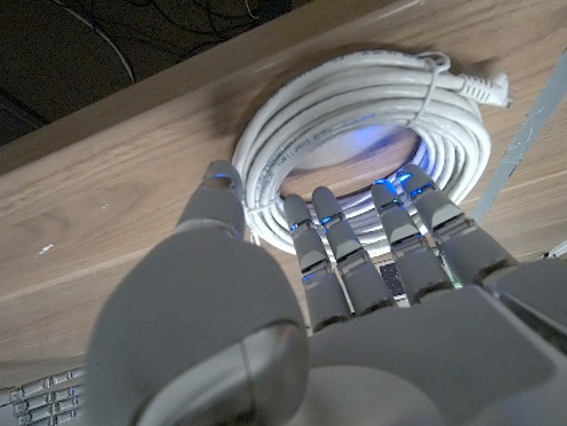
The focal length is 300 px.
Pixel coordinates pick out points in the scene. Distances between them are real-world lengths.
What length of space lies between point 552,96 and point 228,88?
198 millimetres

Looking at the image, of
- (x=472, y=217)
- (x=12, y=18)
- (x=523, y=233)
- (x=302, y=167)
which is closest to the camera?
(x=302, y=167)

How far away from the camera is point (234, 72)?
0.461ft

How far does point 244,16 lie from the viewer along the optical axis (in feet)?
3.228

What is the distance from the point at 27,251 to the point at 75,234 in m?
0.046

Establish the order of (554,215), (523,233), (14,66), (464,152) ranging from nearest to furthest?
(464,152) → (554,215) → (523,233) → (14,66)

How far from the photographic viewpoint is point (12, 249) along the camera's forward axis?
0.235 meters

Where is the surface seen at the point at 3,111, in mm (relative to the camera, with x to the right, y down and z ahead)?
(-931, -306, 1085)

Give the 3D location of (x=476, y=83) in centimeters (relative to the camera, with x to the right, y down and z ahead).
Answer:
(9.1, -5.6, 13.6)

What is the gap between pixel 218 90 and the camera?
0.145 meters

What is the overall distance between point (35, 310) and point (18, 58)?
38.98 inches

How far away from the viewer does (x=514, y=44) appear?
5.66 inches

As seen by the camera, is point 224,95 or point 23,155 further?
point 23,155

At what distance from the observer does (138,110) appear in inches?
6.06

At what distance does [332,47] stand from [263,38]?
0.032 m

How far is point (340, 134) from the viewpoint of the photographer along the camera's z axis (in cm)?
14.4

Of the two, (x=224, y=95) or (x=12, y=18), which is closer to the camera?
(x=224, y=95)

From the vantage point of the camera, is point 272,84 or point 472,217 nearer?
point 272,84

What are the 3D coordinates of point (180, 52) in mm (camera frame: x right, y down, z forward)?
(-336, -486, 1048)

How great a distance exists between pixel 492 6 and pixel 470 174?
0.261 feet

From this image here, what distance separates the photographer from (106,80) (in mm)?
1087

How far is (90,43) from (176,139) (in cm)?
107.0

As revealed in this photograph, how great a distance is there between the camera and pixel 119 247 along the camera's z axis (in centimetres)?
25.8
